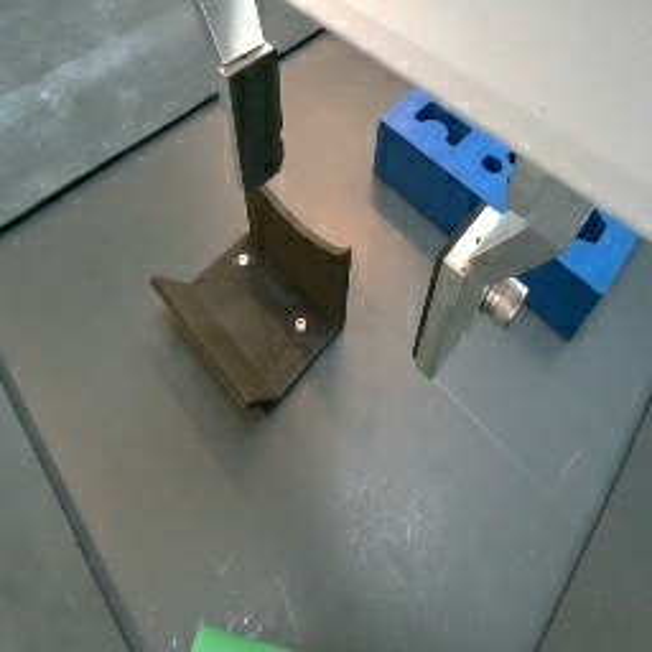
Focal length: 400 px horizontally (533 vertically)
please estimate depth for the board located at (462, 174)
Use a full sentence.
The estimated depth of the board located at (462, 174) from the camera is 35.7 cm.
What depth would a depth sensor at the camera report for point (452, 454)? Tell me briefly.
The camera sees point (452, 454) at a depth of 29.7 cm.
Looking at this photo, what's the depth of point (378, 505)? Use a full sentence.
From where the picture was taken, point (378, 505) is about 28.1 cm away.
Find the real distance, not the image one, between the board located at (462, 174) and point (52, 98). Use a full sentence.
Measured in 3D, the distance from the board located at (462, 174) to point (52, 98) is 41.1 cm.
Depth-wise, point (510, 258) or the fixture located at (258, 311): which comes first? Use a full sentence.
In this photo, of point (510, 258) and the fixture located at (258, 311), the one closer to the camera is point (510, 258).
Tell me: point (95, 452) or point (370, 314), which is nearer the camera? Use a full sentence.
Between point (95, 452) and point (370, 314), the one closer to the camera is point (95, 452).
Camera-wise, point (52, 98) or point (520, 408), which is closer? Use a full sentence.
Comparing how far point (52, 98) and point (520, 408) are from the camera, the nearer is point (520, 408).
